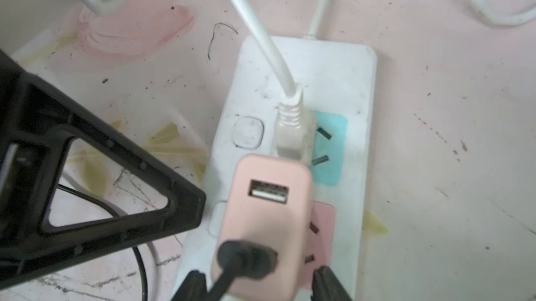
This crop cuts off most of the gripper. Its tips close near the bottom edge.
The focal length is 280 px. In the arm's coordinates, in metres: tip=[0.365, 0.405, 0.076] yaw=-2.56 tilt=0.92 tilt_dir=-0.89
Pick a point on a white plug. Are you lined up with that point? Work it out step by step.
White plug: pixel (297, 122)
Spot straight below the gripper: (257, 285)
Error right in the picture ≈ 0.017 m
Error up in the picture ≈ 0.057 m
Picture right, in the arm's axes = (cos(yaw), sin(yaw)) = (cos(-2.56), sin(-2.56)) = (-0.836, -0.549)
Picture up, in the arm's axes = (-sin(yaw), cos(yaw)) = (0.549, -0.836)
Move = error right × picture right + error up × picture up = 0.017 × (-0.836, -0.549) + 0.057 × (0.549, -0.836) = (0.017, -0.057) m
Target = tip + move = (0.365, 0.405) + (0.017, -0.057) = (0.382, 0.348) m
Length of the move = √(0.017² + (-0.057)²) = 0.059 m
Lined up (within 0.02 m)? 0.059 ≥ 0.02, so no
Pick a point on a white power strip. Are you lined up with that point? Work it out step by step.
White power strip: pixel (332, 69)
Spot straight below the gripper: (257, 285)
Error right in the picture ≈ 0.038 m
Error up in the picture ≈ 0.097 m
Picture right, in the arm's axes = (cos(yaw), sin(yaw)) = (cos(-2.56), sin(-2.56)) = (-0.836, -0.549)
Picture up, in the arm's axes = (-sin(yaw), cos(yaw)) = (0.549, -0.836)
Move = error right × picture right + error up × picture up = 0.038 × (-0.836, -0.549) + 0.097 × (0.549, -0.836) = (0.021, -0.102) m
Target = tip + move = (0.365, 0.405) + (0.021, -0.102) = (0.386, 0.303) m
Length of the move = √(0.021² + (-0.102)²) = 0.104 m
Lined up (within 0.02 m)? 0.104 ≥ 0.02, so no
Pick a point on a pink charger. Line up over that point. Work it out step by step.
Pink charger: pixel (269, 204)
Spot straight below the gripper: (257, 285)
Error right in the picture ≈ 0.006 m
Error up in the picture ≈ 0.022 m
Picture right, in the arm's axes = (cos(yaw), sin(yaw)) = (cos(-2.56), sin(-2.56)) = (-0.836, -0.549)
Picture up, in the arm's axes = (-sin(yaw), cos(yaw)) = (0.549, -0.836)
Move = error right × picture right + error up × picture up = 0.006 × (-0.836, -0.549) + 0.022 × (0.549, -0.836) = (0.007, -0.022) m
Target = tip + move = (0.365, 0.405) + (0.007, -0.022) = (0.372, 0.383) m
Length of the move = √(0.007² + (-0.022)²) = 0.023 m
Already lined up (within 0.02 m)? 0.023 ≥ 0.02, so no
